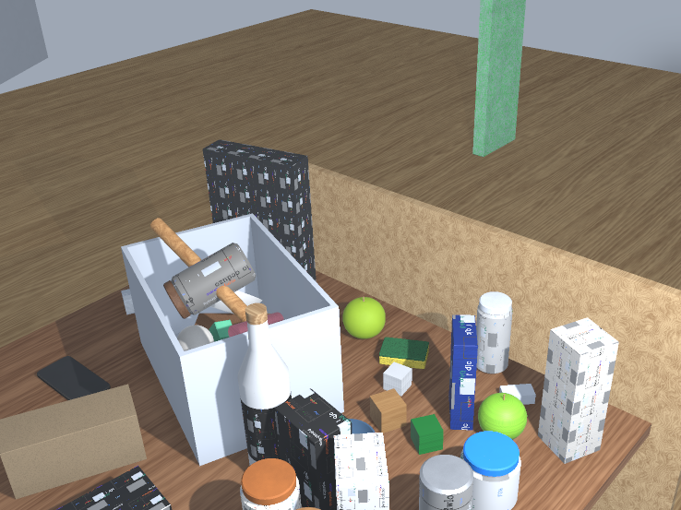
<question>Looking at this photo, what's the depth of the bottle located at x=261, y=386, in cm? No need to be exact.</question>
<answer>approximately 110cm</answer>
<question>Tell me how far it is between the can located at x=445, y=495 and the box located at x=70, y=441. Use cm. No need to be exact.</question>
<answer>approximately 58cm</answer>
<question>Work out which of the block located at x=388, y=410 and the can located at x=445, y=495 is closer to the camera.</question>
<answer>the can</answer>
